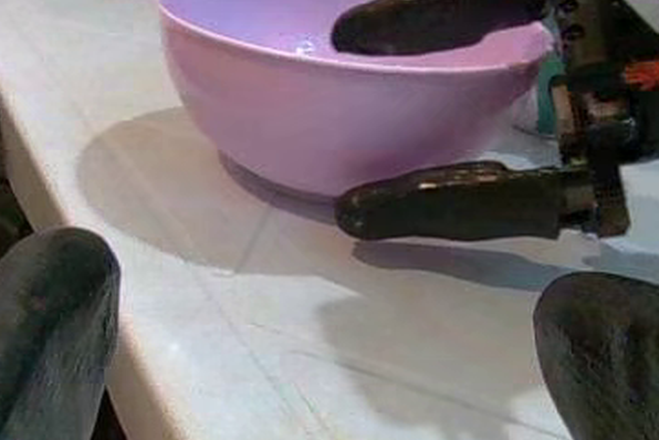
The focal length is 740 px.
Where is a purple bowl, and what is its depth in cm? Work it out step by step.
Pixel: (318, 119)
Opposite edges: (169, 67), (514, 101)
Size in pixels = sqrt((514 - 169)**2 + (101 - 67)**2) = 347 px
Actual size ~ 11.7 cm
Distance = focal length * actual size / size in pixels = 740 * 11.7 / 347 = 25.0 cm
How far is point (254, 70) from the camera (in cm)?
22.5
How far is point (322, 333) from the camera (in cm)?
21.1
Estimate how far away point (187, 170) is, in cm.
29.4
